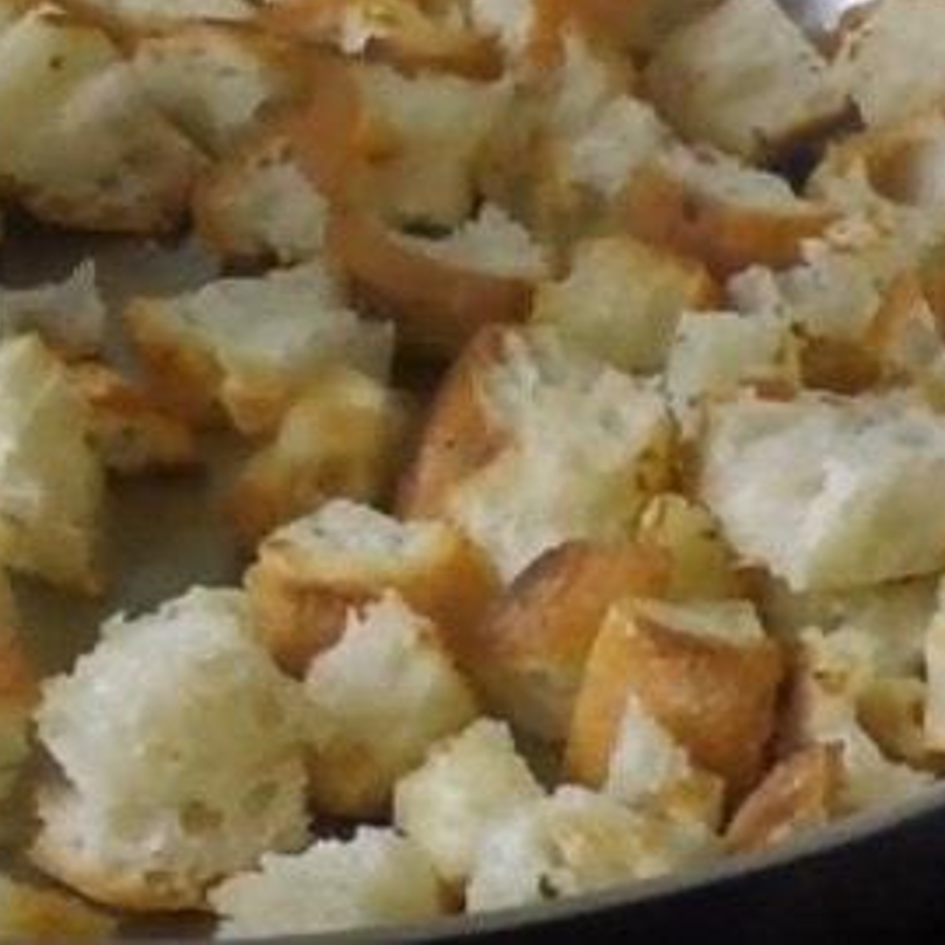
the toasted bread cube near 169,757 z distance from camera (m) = 0.611
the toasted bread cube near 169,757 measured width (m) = 0.029
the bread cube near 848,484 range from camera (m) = 0.632
